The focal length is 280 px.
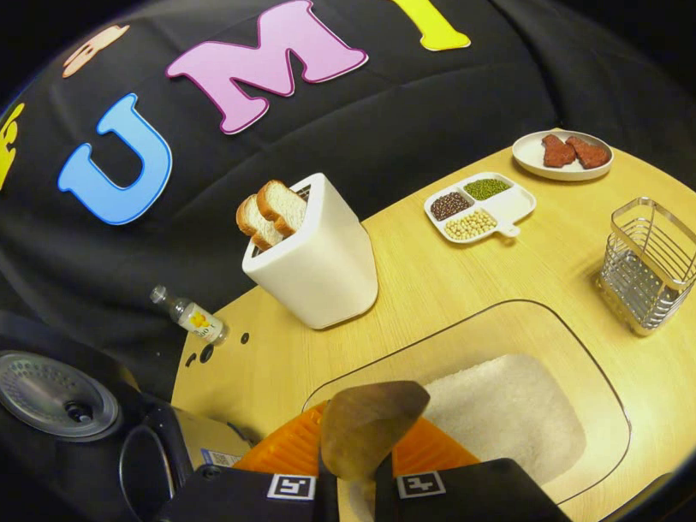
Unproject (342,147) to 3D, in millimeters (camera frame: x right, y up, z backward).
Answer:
(-13, 277, -543)

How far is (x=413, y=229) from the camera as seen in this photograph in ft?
1.520

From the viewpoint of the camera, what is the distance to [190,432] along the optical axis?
0.194 m

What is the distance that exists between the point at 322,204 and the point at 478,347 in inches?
10.47

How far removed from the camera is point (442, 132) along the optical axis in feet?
1.869

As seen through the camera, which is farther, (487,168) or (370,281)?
(487,168)

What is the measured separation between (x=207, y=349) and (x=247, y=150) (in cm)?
51.4

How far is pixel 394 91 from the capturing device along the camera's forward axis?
1.610 feet

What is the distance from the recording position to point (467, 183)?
456mm

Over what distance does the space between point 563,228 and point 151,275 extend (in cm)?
85.2

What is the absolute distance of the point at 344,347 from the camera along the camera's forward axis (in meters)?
0.358

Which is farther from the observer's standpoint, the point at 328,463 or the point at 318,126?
the point at 318,126

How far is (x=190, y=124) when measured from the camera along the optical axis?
421mm

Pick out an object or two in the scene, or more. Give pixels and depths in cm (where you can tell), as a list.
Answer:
- wooden table (487, 275): 31.6 cm
- white rice (504, 408)
- spoon (371, 426)
- small bottle (193, 313): 48.0 cm
- wire chopstick holder (650, 263)
- white toaster (316, 263): 30.8 cm

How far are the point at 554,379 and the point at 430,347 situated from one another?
0.151 metres

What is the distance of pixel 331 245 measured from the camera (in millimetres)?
312

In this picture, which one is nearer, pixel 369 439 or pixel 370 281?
pixel 369 439

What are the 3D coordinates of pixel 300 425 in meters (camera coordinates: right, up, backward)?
(-0.021, -0.081, -0.098)
